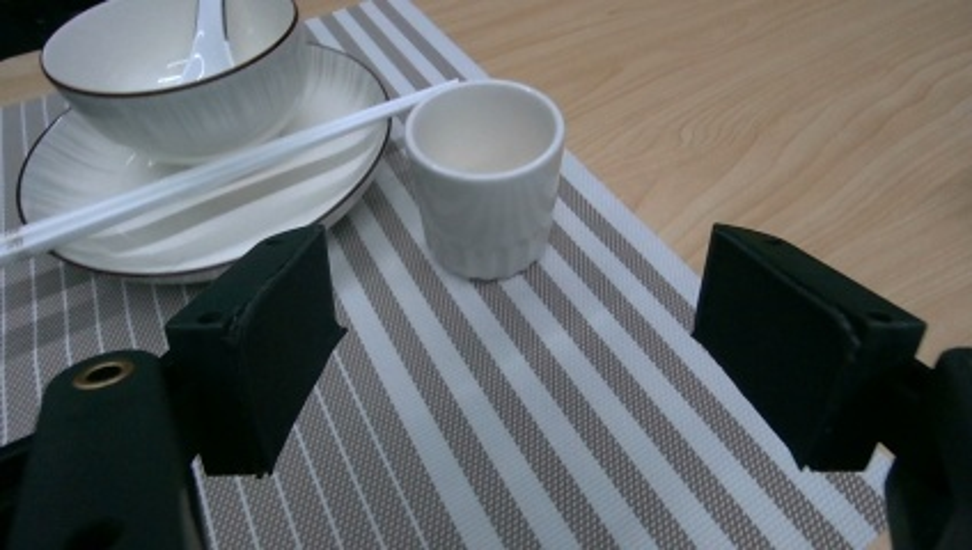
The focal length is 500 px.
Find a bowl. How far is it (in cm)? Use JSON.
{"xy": [115, 51], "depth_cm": 25.7}
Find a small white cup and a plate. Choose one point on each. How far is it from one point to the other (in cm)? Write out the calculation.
Small white cup: pixel (484, 131), depth ≈ 22.8 cm
Plate: pixel (173, 246), depth ≈ 24.6 cm
Offset in the image plane ≈ 16.4 cm
Depth offset = 24.6 − 22.8 = 1.8 cm
Distance = √(offset in the image plane² + depth offset²) = √(16.4² + 1.8²) = 16.5 cm
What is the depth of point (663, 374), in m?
0.208
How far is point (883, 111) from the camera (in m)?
0.309
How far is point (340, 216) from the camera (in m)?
0.242
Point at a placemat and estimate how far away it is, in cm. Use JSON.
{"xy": [528, 420], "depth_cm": 19.8}
